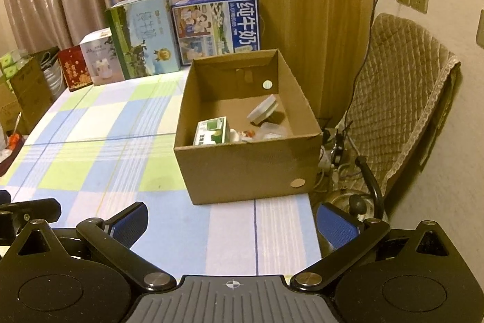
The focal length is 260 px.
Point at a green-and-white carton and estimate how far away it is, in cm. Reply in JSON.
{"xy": [211, 131], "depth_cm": 44.9}
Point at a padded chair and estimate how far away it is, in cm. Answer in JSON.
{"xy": [402, 97], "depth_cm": 64.8}
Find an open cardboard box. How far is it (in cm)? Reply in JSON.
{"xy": [247, 169], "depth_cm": 38.0}
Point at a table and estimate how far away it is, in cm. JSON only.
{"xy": [102, 138], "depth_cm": 61.4}
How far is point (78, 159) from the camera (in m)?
0.56
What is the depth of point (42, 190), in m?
0.48
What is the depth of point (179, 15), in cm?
75.0
